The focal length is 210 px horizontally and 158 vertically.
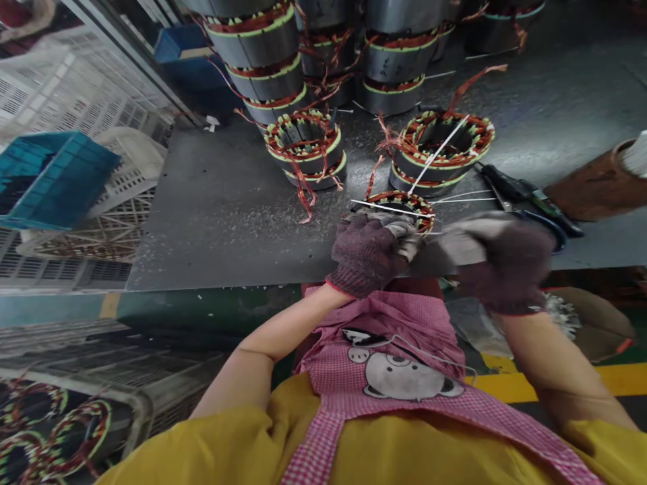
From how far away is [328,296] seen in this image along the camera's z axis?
0.278 metres

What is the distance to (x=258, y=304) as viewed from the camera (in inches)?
42.93

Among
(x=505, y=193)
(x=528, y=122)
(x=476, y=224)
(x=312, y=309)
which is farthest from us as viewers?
(x=528, y=122)

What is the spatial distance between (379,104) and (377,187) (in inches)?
8.92

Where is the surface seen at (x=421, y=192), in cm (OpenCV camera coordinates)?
(16.9, -11.2, 35.3)

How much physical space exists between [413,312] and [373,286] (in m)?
0.299

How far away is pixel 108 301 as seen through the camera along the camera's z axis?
1397 millimetres

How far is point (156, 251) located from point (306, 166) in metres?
0.357

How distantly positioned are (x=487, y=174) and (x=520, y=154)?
95mm

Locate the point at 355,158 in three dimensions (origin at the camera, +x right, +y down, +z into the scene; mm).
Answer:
(66, -228, 425)

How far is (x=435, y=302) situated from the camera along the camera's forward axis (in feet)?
1.569

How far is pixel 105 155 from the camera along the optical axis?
0.521 meters

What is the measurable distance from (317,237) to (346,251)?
117mm

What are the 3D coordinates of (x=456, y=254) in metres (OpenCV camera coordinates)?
(0.128, 0.016, 0.198)

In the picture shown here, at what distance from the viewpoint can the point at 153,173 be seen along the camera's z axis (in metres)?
0.532

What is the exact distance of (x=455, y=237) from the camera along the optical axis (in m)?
0.197

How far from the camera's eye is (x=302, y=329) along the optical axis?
0.930 feet

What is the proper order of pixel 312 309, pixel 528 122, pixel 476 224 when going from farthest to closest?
pixel 528 122 > pixel 312 309 > pixel 476 224

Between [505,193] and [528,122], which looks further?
[528,122]

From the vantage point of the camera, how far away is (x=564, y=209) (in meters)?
0.306

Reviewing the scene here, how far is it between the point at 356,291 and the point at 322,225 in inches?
6.88

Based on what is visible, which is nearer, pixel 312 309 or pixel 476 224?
pixel 476 224
